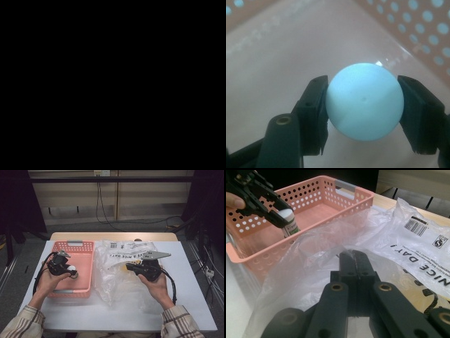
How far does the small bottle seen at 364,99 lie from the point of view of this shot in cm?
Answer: 7.7 cm
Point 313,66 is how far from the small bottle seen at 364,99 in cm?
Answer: 11.7 cm
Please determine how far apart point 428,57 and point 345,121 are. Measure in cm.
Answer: 12.4 cm
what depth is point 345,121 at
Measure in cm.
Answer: 7.7 cm
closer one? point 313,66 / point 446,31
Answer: Point 446,31
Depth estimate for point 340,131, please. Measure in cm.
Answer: 7.8 cm
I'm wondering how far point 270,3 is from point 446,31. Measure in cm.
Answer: 18.8 cm
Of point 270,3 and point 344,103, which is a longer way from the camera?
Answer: Point 270,3
